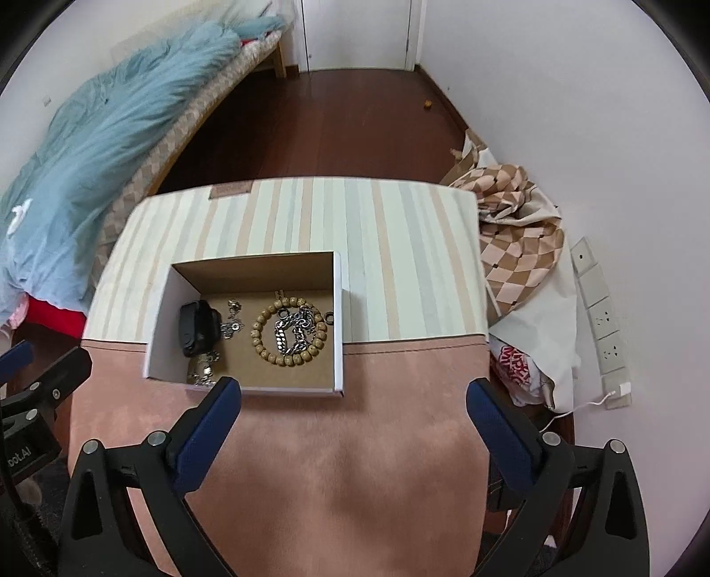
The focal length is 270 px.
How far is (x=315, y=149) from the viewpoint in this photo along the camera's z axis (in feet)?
3.573

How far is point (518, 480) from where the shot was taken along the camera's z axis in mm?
61

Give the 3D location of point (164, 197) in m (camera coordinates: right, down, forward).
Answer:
(-0.333, -0.185, 0.375)

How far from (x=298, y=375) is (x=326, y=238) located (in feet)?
0.545

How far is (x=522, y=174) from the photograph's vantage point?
60.1 cm

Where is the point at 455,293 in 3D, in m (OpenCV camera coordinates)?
(0.117, -0.009, 0.297)

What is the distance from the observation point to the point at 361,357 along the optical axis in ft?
0.883

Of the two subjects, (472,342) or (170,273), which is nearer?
(170,273)

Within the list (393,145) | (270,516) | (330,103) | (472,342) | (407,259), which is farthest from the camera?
(330,103)

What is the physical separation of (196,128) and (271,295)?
0.739 m

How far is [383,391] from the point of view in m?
0.255

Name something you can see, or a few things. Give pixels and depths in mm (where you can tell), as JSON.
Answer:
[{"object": "box", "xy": [338, 318], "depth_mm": 209}, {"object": "black case", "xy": [198, 326], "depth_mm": 232}, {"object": "table", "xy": [400, 467], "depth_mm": 223}, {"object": "bead bracelet", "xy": [291, 329]}]

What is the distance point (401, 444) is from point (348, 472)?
57 millimetres

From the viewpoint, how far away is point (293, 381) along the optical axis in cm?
25.7

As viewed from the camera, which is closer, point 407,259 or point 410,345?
point 410,345

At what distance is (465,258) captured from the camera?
316 millimetres

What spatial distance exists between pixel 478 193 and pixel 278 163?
84.7cm

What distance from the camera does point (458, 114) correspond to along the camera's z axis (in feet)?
3.785
